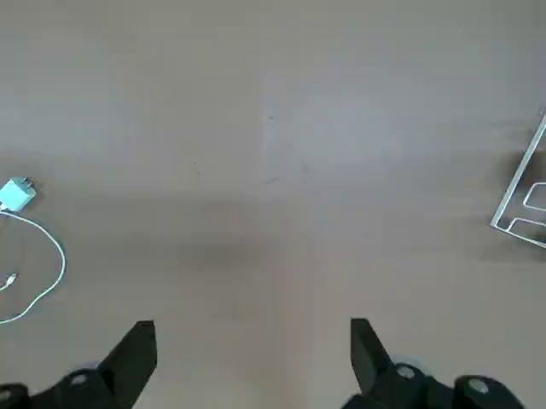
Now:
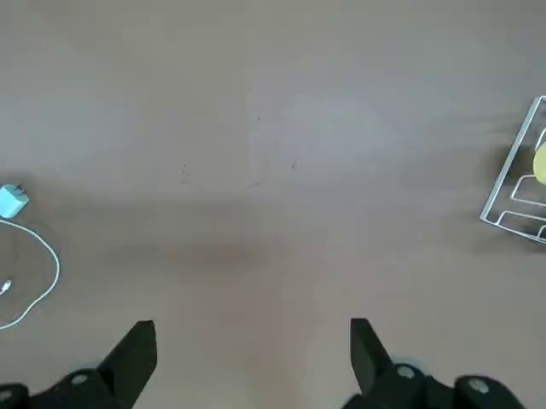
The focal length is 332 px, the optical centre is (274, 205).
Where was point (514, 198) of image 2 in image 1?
[526, 205]
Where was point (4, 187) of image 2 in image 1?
[12, 180]
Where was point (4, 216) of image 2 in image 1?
[11, 209]
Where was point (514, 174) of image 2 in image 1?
[527, 181]
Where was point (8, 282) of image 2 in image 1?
[13, 275]
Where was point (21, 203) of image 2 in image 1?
[28, 196]
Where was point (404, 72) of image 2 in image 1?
[419, 75]
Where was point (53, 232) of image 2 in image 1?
[59, 226]
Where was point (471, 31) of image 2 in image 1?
[488, 36]
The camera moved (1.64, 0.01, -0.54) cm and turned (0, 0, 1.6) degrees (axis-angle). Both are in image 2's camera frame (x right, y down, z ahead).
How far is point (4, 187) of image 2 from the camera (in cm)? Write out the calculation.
In image 1: (12, 180)
Lens distortion: small
Without the rotation = (12, 180) rotated by (0, 0, -1.6) degrees = (11, 187)
Parallax in x = 11 − 4 = 7 px, too small to triangulate
Depth ≈ 56.8 cm
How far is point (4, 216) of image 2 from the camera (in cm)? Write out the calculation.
In image 1: (11, 209)
Lens distortion: small
Without the rotation = (11, 209) rotated by (0, 0, -1.6) degrees = (11, 216)
Parallax in x = 11 − 4 = 7 px, too small to triangulate
Depth ≈ 57.8 cm
